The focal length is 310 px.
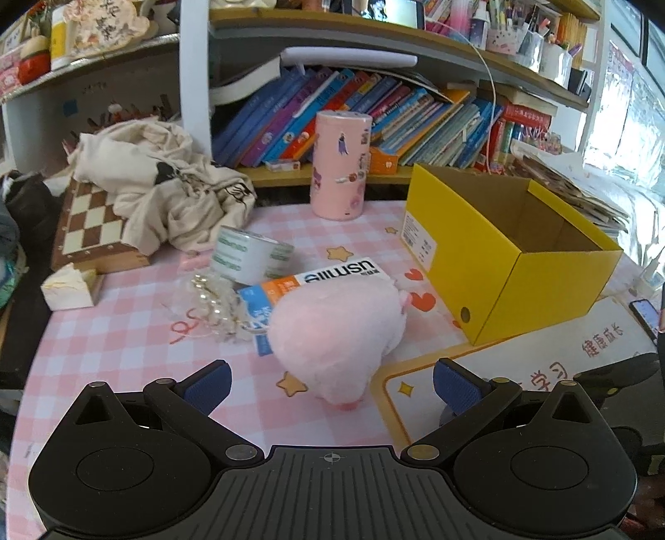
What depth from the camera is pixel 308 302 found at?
7.82 inches

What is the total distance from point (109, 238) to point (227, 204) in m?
0.19

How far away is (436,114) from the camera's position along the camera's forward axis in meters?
0.56

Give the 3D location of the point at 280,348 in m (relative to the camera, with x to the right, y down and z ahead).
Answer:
(-0.034, 0.040, 0.195)

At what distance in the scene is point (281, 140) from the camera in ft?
1.74

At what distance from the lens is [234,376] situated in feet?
0.84

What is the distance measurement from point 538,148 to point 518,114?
10.5cm

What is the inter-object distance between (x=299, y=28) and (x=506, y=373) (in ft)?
2.03

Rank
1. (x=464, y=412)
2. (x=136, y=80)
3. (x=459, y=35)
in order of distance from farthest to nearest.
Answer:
(x=136, y=80), (x=459, y=35), (x=464, y=412)

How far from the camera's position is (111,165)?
28.8 centimetres

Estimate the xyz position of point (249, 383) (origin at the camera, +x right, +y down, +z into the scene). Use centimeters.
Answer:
(-7.3, 8.4, 25.4)

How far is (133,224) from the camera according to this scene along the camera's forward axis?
297 millimetres

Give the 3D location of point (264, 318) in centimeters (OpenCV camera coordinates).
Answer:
(-5.9, 2.8, 26.0)

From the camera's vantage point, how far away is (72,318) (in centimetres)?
27.8

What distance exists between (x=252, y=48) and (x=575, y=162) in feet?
2.94

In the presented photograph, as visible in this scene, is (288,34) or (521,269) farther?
(288,34)

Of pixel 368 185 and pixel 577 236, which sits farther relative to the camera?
pixel 368 185

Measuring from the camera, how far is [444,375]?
12.7 centimetres

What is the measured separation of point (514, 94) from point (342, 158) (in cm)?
54.4

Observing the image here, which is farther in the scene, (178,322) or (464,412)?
(178,322)

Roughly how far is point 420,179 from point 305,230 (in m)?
0.18

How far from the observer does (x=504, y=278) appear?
247 mm

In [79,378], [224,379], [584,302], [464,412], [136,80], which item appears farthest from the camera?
[136,80]
